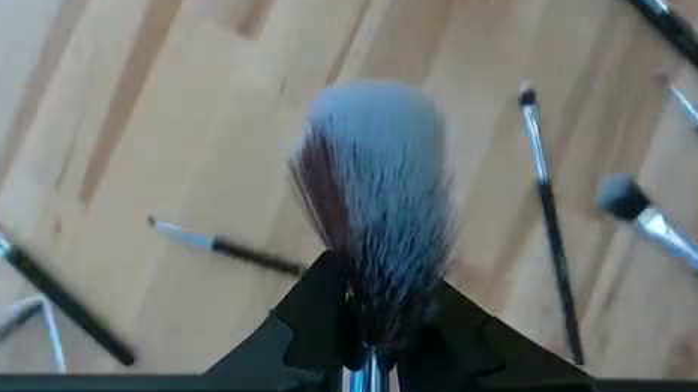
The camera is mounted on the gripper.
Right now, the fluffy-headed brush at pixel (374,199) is 3.7 cm from the gripper tips.
